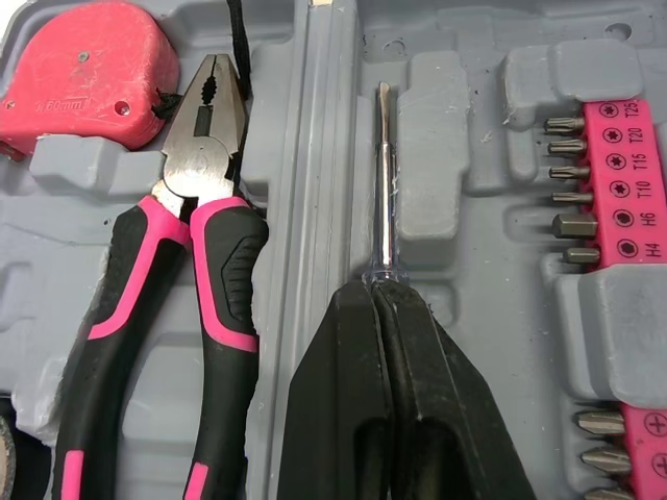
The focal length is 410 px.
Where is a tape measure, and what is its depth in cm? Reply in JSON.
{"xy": [89, 67], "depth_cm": 14.3}
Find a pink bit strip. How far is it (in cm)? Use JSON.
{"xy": [625, 186], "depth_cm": 10.2}
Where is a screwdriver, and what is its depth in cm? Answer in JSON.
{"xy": [384, 178], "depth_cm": 11.6}
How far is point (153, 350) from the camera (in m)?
0.119
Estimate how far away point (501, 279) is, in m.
0.109
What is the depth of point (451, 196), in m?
0.110
